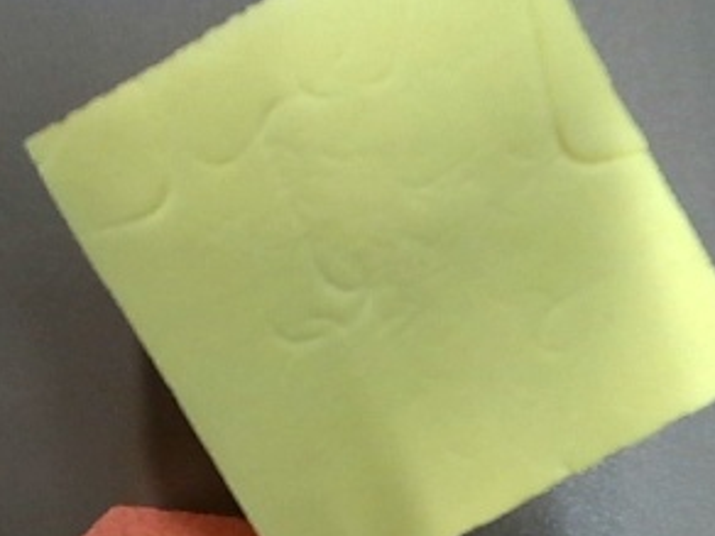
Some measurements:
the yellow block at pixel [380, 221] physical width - 0.056 m.
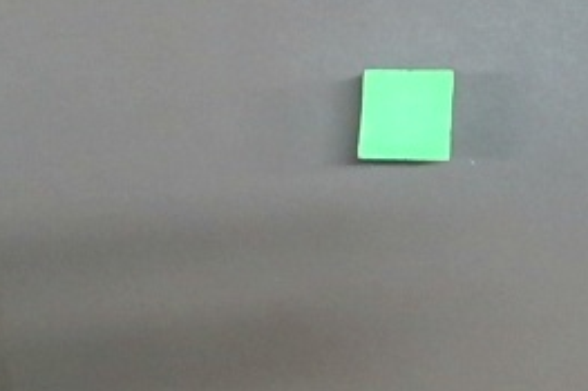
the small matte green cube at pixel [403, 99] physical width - 0.058 m.
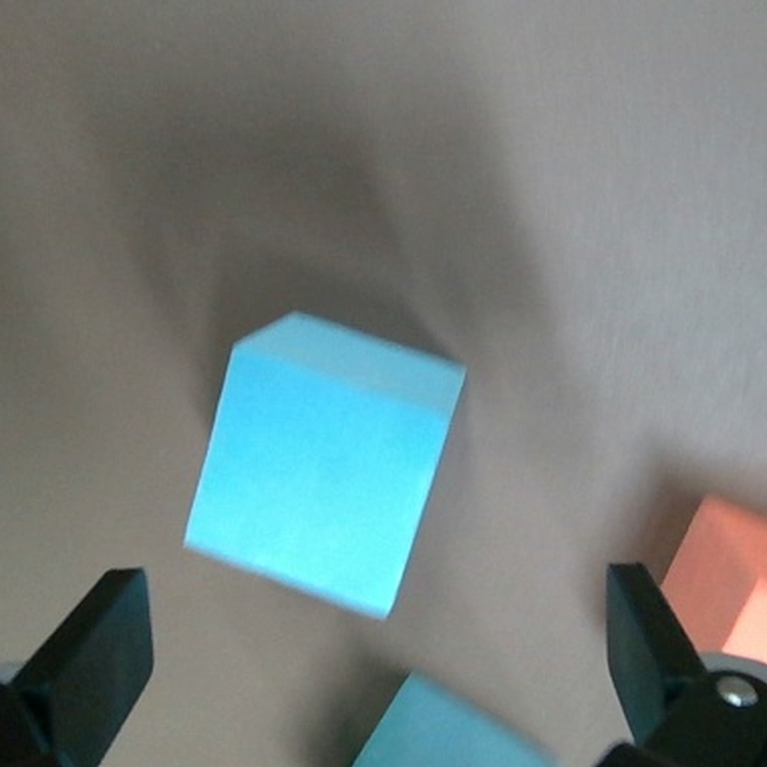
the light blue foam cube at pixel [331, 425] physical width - 0.060 m.
